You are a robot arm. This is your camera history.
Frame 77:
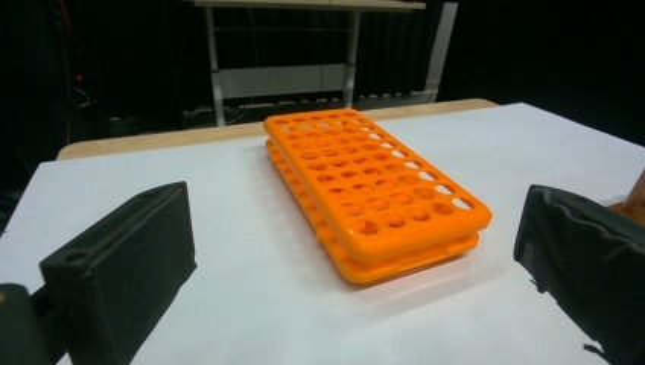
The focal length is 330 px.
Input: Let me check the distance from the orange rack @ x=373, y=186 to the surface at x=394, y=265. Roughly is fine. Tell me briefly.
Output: Roughly 7cm in a straight line.
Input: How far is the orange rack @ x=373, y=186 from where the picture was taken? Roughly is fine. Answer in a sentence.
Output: That's 28cm.
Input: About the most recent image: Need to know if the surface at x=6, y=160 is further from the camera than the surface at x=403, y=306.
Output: yes
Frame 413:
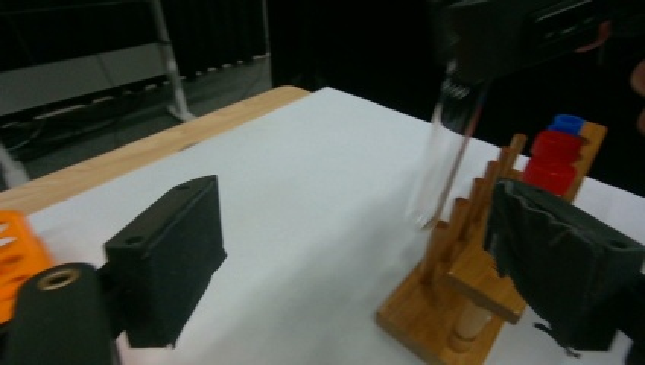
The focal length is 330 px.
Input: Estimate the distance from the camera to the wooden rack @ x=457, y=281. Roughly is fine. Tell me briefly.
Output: About 16cm.
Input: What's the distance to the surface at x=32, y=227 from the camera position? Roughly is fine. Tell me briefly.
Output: Somewhere near 29cm.
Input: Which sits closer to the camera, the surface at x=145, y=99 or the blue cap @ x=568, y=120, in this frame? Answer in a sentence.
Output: The blue cap @ x=568, y=120 is nearer the lens.
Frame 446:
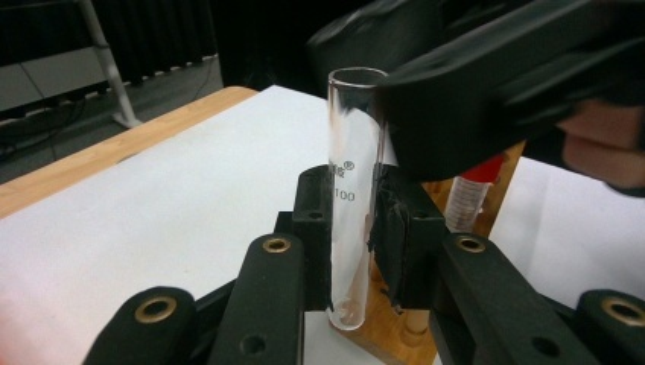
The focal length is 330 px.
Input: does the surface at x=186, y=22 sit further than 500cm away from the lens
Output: no
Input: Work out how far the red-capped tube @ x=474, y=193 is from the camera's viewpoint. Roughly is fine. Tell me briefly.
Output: Depth: 16cm.
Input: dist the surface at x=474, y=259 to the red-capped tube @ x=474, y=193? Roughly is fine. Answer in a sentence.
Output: It comes to 11cm.
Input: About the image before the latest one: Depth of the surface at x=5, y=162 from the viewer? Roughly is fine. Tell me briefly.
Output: Looks like 128cm.
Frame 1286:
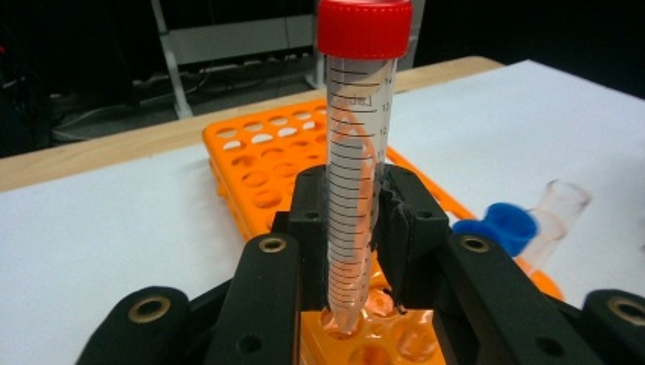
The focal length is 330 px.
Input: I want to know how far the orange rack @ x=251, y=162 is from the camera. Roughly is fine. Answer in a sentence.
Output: That's 24cm.
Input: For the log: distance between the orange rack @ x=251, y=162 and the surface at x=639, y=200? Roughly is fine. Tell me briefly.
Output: roughly 34cm
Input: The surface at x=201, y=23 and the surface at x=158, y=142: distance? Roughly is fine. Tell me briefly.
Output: Roughly 161cm.
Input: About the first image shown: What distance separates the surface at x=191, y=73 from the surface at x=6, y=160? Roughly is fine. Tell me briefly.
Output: Looks like 110cm.
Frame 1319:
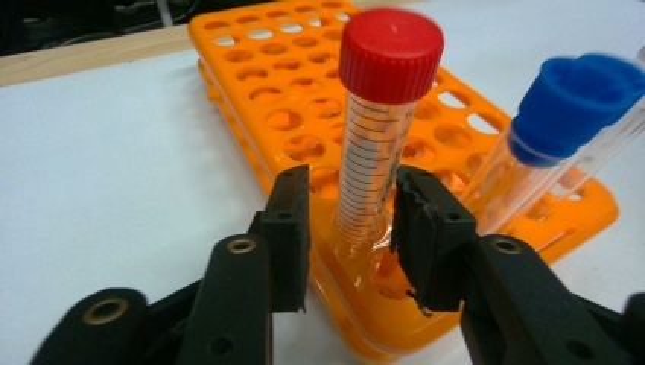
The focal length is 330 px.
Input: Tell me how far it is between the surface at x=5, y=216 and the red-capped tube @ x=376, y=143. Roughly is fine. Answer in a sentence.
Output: It's about 21cm.
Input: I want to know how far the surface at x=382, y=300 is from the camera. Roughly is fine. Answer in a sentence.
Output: Its depth is about 11cm.
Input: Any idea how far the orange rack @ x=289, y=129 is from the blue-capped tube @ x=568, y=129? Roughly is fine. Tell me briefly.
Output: approx 11cm
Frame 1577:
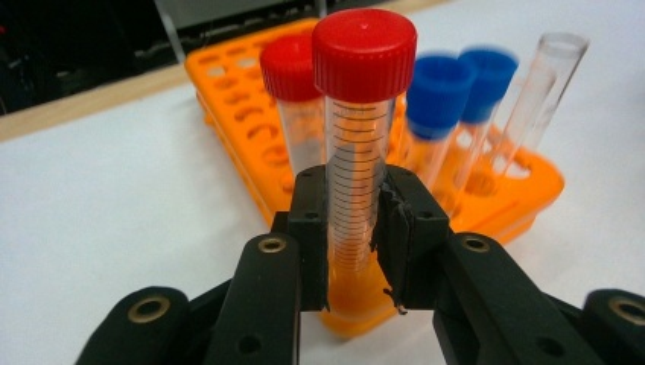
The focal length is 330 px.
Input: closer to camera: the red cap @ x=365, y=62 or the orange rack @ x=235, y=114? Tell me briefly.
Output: The red cap, I think.
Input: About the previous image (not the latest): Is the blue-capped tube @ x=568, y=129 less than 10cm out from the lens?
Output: yes
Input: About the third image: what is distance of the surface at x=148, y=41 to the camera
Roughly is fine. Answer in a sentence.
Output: Its depth is about 204cm.
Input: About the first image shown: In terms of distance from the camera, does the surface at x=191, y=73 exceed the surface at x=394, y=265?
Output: yes
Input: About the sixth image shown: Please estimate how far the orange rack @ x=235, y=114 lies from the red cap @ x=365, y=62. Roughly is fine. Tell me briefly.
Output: Looks like 16cm.
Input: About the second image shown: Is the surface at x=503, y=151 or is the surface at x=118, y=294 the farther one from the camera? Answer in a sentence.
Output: It's the surface at x=503, y=151.
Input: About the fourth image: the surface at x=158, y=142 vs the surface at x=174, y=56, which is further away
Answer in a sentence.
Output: The surface at x=174, y=56 sits farther back.
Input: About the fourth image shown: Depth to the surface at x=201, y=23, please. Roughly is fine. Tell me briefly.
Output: Roughly 170cm from the viewpoint.
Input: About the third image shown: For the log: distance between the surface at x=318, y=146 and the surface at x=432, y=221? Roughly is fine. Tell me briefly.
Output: 34cm or so.
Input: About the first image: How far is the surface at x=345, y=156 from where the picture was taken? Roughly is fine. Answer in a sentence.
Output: That's 33cm.
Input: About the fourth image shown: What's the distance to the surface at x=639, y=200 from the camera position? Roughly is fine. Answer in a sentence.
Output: I'd estimate 29cm.
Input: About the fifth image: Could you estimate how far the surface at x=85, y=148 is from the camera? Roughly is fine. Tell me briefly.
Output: 21cm.
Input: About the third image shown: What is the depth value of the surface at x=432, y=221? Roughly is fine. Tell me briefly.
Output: Estimated at 7cm.
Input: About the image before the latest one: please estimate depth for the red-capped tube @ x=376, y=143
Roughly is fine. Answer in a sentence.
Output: That's 8cm.
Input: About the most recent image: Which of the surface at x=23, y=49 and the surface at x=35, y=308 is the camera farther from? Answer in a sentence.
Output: The surface at x=23, y=49 is the farther one.
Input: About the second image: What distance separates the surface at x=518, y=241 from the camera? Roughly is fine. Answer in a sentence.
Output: I'd say 8cm.
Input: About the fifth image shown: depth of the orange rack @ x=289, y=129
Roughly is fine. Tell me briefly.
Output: Looks like 16cm.
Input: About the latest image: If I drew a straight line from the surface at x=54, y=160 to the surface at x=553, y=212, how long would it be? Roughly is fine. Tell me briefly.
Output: Roughly 35cm.
